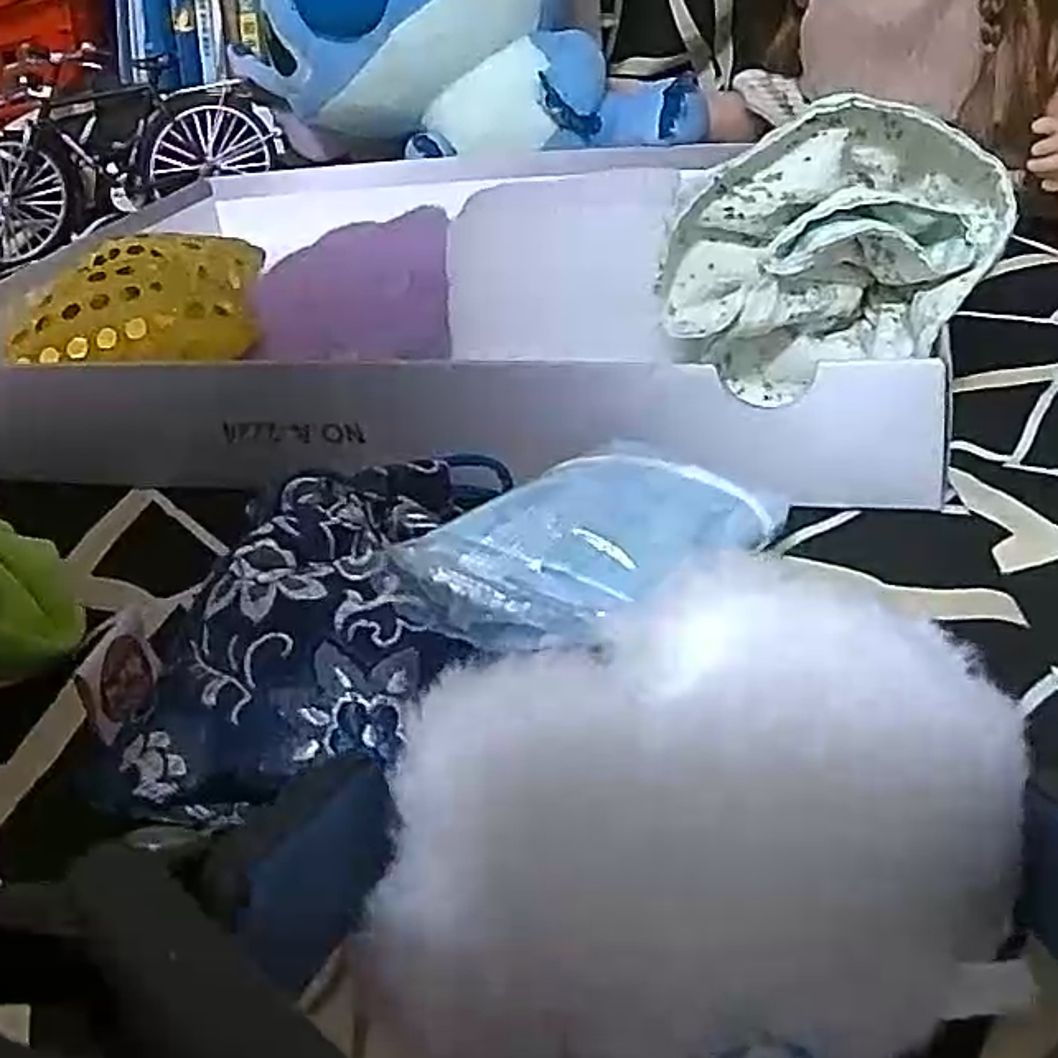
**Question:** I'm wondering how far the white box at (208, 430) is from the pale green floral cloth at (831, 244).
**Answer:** Approximately 15 cm.

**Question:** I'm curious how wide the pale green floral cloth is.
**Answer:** I'd say 6 cm.

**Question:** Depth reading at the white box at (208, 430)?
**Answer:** About 28 cm from the camera.

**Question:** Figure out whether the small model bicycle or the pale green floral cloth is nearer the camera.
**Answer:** the pale green floral cloth

